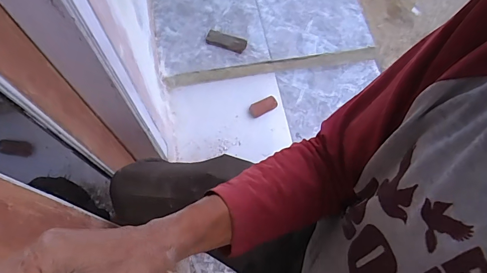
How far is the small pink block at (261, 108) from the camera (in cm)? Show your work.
Edge pixels: (249, 113), (276, 100)
Actual size ≈ 10.8 cm
Apparent size = √((276 - 249)² + (113 - 100)²) = 30 px
Focal length ≈ 350 px
Depth = focal length · actual size / apparent size = 350 · 10.8 / 30 = 126.0 cm
